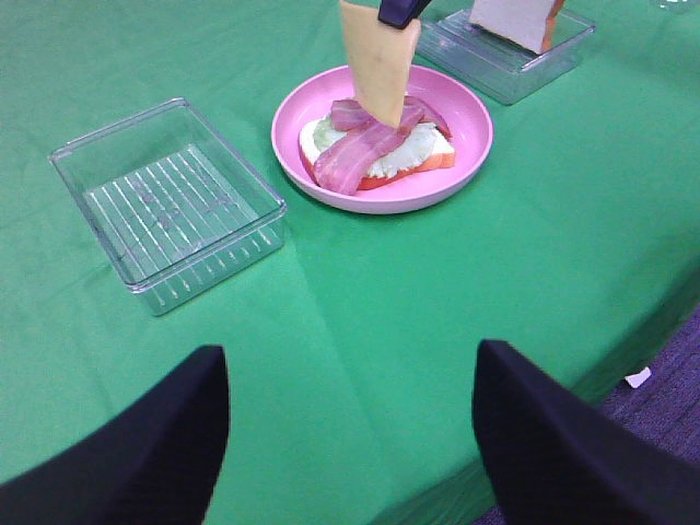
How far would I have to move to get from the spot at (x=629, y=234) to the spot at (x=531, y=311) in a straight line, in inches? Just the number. 4.9
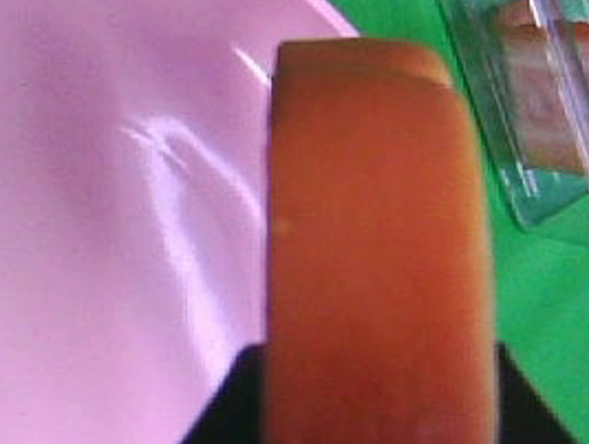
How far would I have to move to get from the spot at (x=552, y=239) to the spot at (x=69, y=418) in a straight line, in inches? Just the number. 5.8
